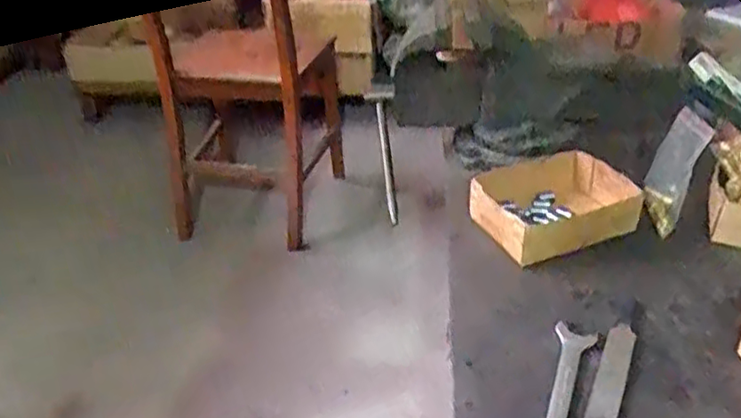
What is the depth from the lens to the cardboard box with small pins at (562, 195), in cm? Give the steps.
Opposite edges: (479, 227), (631, 179)
True span parallel to the image plane ≈ 18.4 cm
Span in pixels = √((631 - 479)² + (227 - 179)²) = 159 px
Focal length ≈ 660 px
Distance from the camera = focal length · true span / span in pixels = 660 · 18.4 / 159 = 76.4 cm
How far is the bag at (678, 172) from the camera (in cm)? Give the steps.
Opposite edges: (697, 113), (652, 221)
True span parallel to the image plane ≈ 13.8 cm
Span in pixels = √((697 - 652)² + (221 - 113)²) = 117 px
Distance from the camera = focal length · true span / span in pixels = 660 · 13.8 / 117 = 77.8 cm
